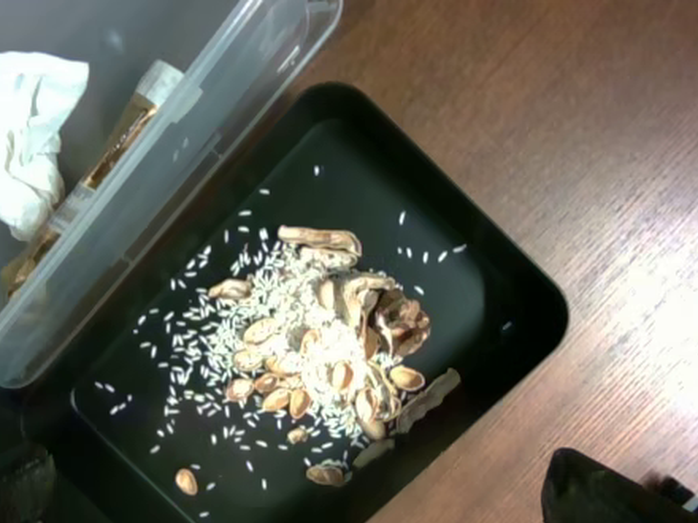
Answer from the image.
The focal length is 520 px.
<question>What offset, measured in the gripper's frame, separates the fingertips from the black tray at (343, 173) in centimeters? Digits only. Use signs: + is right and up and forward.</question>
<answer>(2.7, 0.4, 23.1)</answer>
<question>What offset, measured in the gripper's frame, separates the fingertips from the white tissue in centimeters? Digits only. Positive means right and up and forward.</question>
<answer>(-15.9, 4.3, 21.6)</answer>
